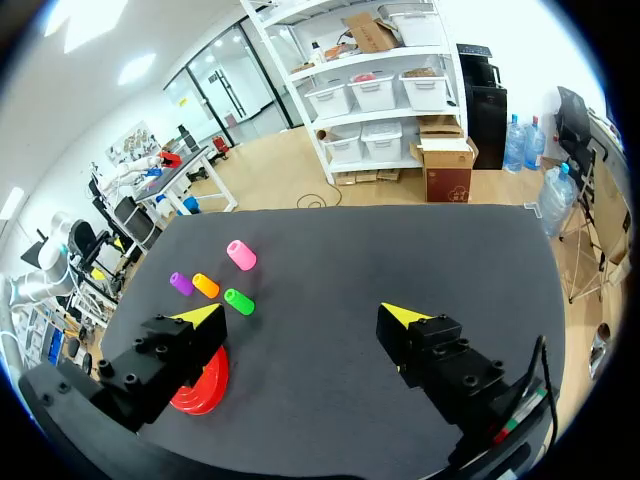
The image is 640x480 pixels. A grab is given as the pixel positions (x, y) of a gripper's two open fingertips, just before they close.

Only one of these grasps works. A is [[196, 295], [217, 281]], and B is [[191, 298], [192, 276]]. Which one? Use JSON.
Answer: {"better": "A", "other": "misses"}

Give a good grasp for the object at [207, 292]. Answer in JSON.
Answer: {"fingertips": [[200, 296], [214, 277]]}

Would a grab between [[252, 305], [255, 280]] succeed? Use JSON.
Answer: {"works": false, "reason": "misses"}

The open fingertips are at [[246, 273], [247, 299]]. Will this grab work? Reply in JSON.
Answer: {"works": false, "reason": "finger_hits_object"}

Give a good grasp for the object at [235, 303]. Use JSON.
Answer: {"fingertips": [[234, 314], [249, 292]]}

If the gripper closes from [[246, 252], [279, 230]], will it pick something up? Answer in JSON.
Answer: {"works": false, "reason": "finger_hits_object"}

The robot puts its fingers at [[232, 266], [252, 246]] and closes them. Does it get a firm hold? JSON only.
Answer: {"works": true}

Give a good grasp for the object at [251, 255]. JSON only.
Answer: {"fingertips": [[232, 266], [253, 246]]}

